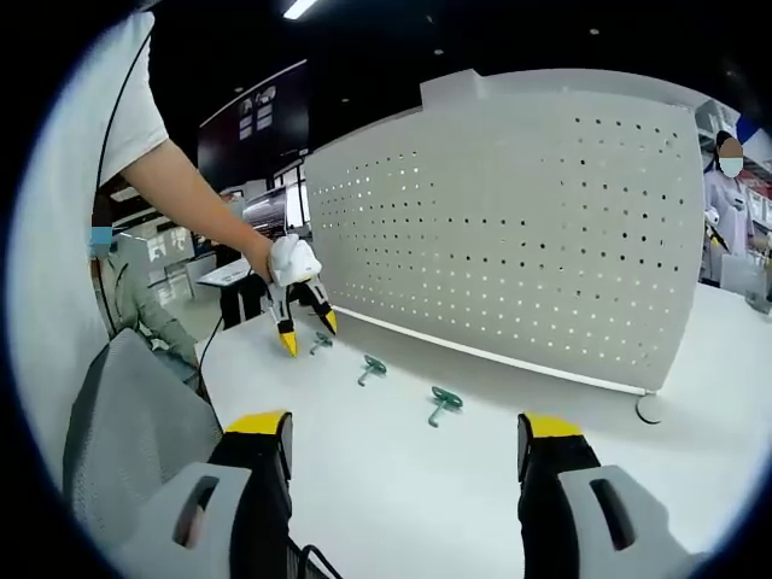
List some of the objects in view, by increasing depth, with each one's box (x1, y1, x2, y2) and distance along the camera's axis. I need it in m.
white pegboard: [306, 93, 703, 391]; 0.253 m
green pegboard hook: [428, 386, 463, 427]; 0.292 m
green pegboard hook: [357, 355, 387, 386]; 0.373 m
black display screen: [198, 64, 309, 191]; 0.610 m

